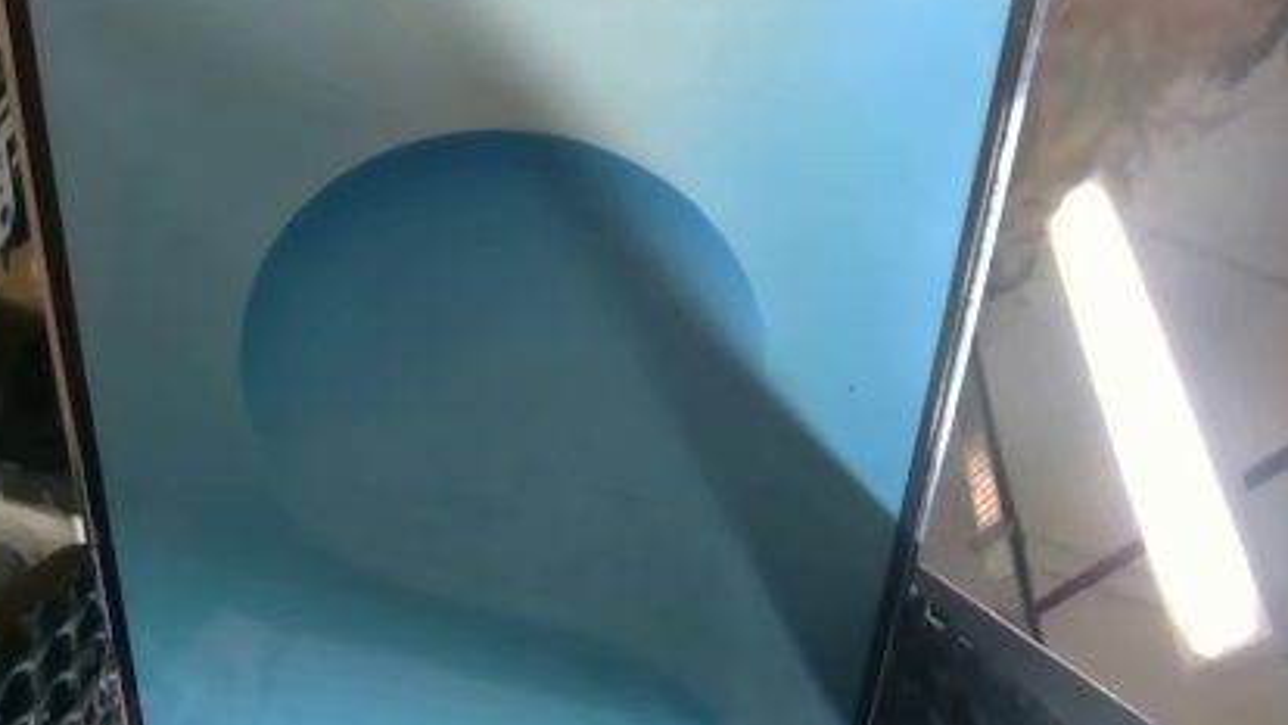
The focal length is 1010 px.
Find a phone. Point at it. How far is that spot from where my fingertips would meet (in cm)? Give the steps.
Where the fingertips would meet: pixel (493, 600), depth ≈ 9.5 cm
Phone: pixel (524, 7), depth ≈ 6.7 cm
Forward = object depth - fingertip depth = 6.7 - 9.5 = -2.8 cm
Right of the fingertips ≈ 0.2 cm
Down from the fingertips ≈ -4.9 cm
Straight-line distance = √(forward² + right² + down²) = √((-2.8)² + 0.2² + (-4.9)²) = 5.6 cm
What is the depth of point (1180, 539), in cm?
182.7
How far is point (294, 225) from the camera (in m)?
0.074
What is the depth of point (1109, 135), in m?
2.428
